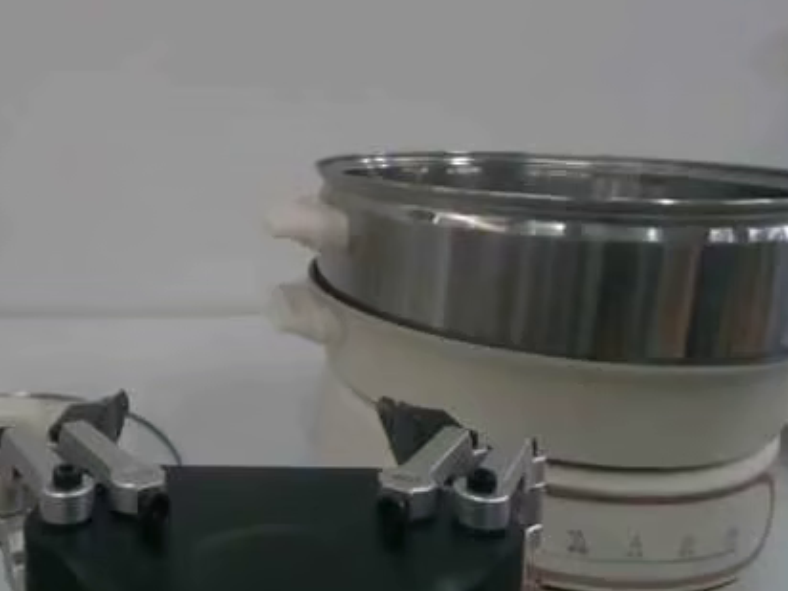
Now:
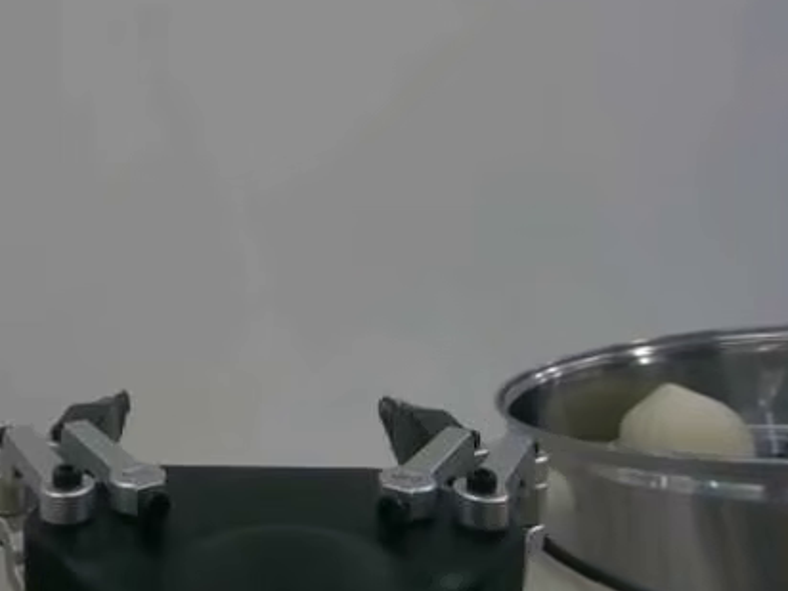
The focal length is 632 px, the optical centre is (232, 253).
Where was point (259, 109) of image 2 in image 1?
out of view
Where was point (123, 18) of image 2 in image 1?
out of view
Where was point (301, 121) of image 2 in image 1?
out of view
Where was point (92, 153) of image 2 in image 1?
out of view
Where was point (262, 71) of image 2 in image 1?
out of view
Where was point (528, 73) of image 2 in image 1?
out of view
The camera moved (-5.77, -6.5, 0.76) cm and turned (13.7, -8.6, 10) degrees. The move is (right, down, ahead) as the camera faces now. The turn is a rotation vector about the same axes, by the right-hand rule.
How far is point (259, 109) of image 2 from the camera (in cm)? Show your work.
In image 1: out of view, so can't triangulate
Depth: about 72.0 cm
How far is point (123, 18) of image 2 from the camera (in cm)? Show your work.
In image 1: out of view, so can't triangulate
Depth: about 72.8 cm
